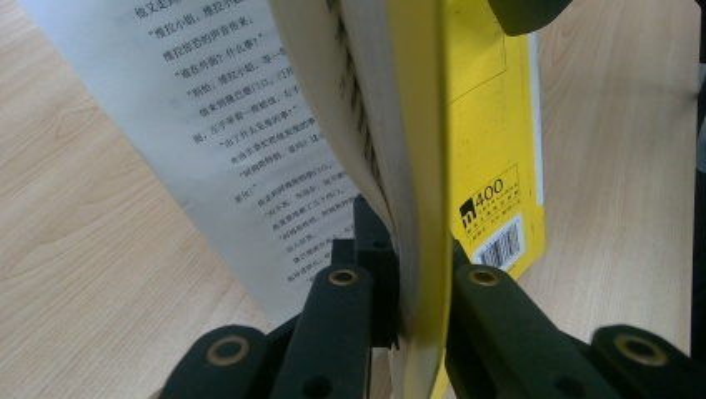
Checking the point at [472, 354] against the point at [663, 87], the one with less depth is the point at [472, 354].
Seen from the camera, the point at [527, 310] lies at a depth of 2.5 inches.
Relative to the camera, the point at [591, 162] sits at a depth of 11.3 inches.
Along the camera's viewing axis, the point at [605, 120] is 12.3 inches out.
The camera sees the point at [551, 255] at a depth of 9.6 inches.
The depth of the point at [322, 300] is 2.6 inches.
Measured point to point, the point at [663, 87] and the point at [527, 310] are 16.1 inches apart.
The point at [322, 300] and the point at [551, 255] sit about 8.9 inches from each other.
